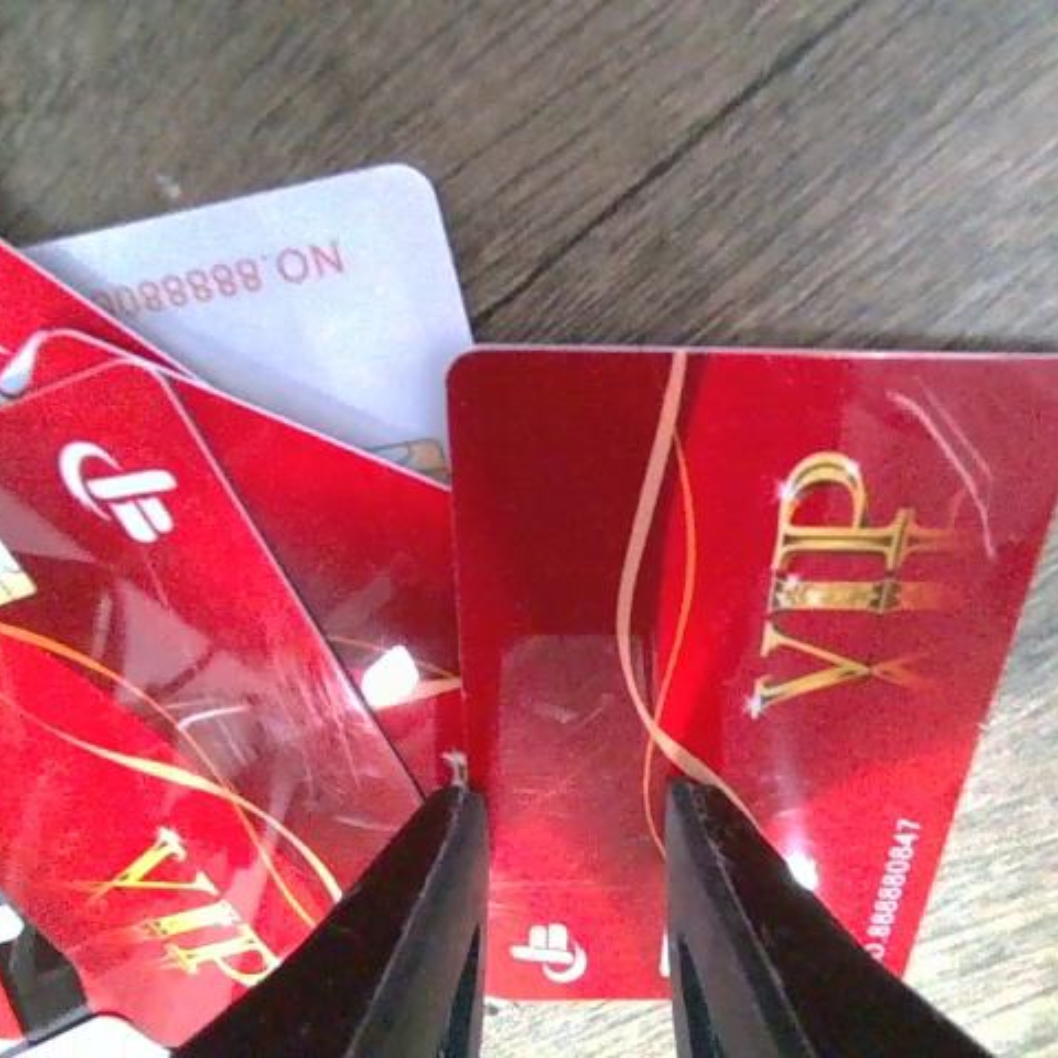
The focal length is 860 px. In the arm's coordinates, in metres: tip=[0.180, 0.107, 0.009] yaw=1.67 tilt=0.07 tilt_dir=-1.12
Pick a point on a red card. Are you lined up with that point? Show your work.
Red card: at (746, 567)
Where the gripper would land: (576, 838)
Error right in the image ≈ 0.017 m
Error up in the image ≈ 0.035 m
Image right, in the arm's axes = (cos(yaw), sin(yaw)) = (cos(1.67), sin(1.67)) = (-0.099, 0.995)
Image up, in the arm's axes = (-sin(yaw), cos(yaw)) = (-0.995, -0.099)
Move = error right * image right + error up * image up = 0.017 * (-0.099, 0.995) + 0.035 * (-0.995, -0.099) = (-0.037, 0.013) m
New position = tip + move = (0.180, 0.107) + (-0.037, 0.013) = (0.143, 0.120) m
Distance to move = sqrt((-0.037)^2 + 0.013^2) = 0.039 m
Lined up (within 0.02 m)? 0.039 >= 0.02, so no
